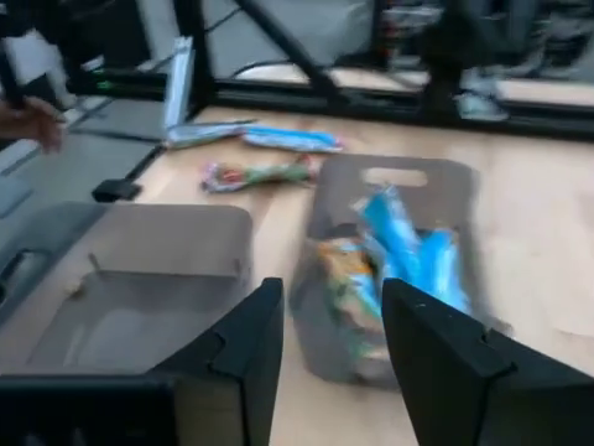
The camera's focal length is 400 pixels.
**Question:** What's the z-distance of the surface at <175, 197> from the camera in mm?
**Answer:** 470mm

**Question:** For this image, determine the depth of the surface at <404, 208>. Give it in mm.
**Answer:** 383mm

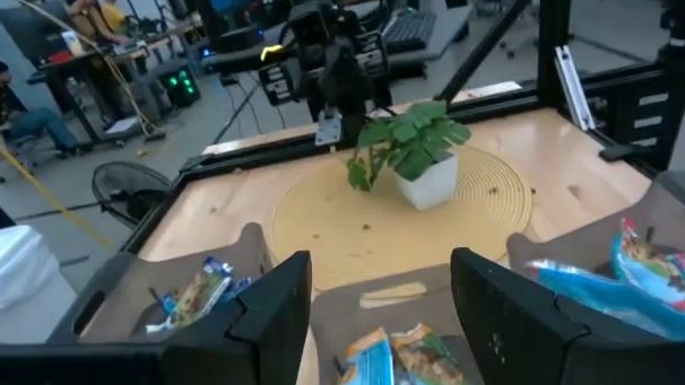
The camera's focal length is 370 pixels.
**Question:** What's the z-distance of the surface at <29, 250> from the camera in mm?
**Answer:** 1327mm

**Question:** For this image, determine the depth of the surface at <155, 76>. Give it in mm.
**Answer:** 4344mm

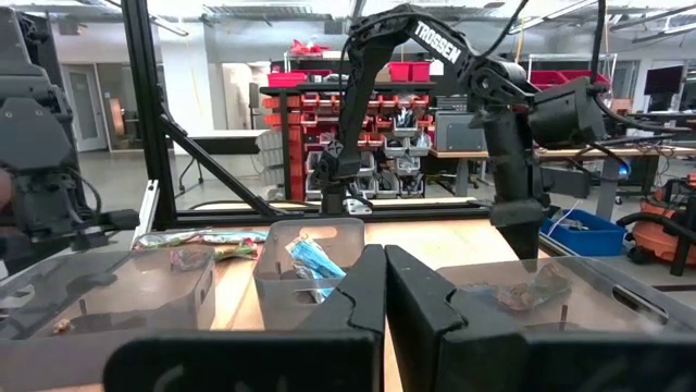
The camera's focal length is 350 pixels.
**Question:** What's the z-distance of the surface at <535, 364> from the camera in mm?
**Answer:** 35mm

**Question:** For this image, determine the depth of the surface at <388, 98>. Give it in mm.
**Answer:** 2323mm

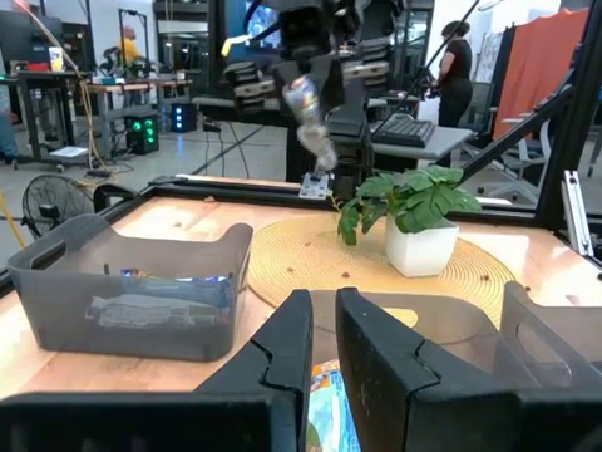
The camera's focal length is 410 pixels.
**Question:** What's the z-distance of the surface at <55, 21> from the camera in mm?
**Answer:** 3866mm

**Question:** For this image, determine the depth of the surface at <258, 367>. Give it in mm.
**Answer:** 64mm

